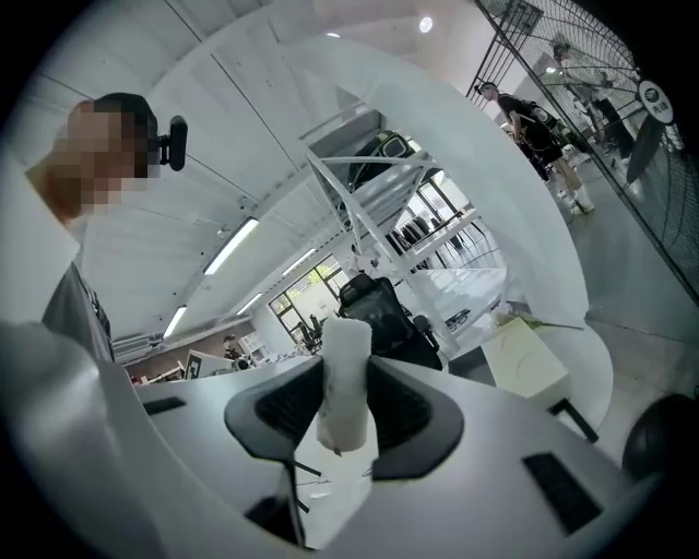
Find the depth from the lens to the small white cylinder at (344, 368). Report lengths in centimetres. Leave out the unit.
9.8
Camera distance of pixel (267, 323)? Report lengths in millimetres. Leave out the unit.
4231
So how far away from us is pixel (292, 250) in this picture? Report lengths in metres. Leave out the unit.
4.116
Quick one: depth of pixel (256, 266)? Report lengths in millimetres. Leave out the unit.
3741
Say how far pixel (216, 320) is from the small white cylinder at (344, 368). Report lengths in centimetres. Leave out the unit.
567.9
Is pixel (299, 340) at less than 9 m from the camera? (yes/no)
yes
